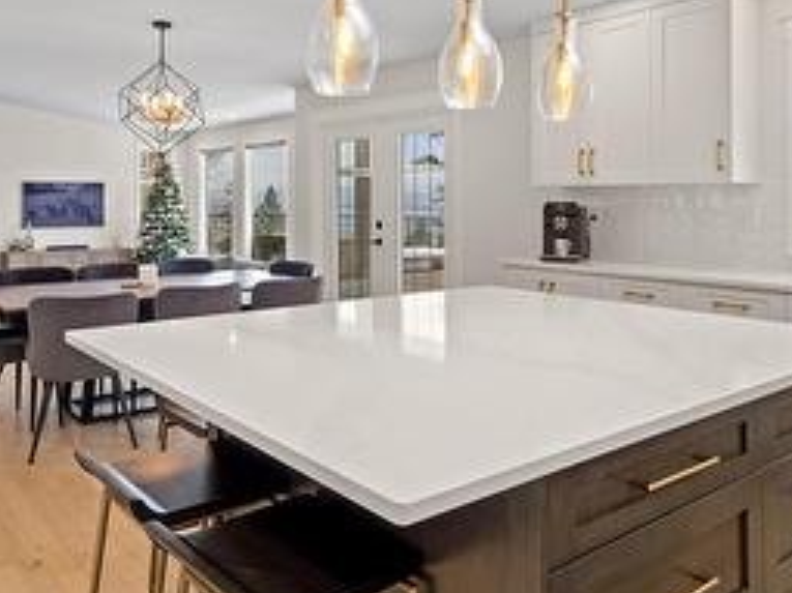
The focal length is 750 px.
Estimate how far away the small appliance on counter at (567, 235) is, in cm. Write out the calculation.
Edges: (567, 200), (567, 262)
True size ≈ 35.7 cm
Size in pixels = 262 − 200 = 62 px
Depth = focal length × true size ÷ size in pixels = 750 × 35.7 ÷ 62 = 431.9 cm
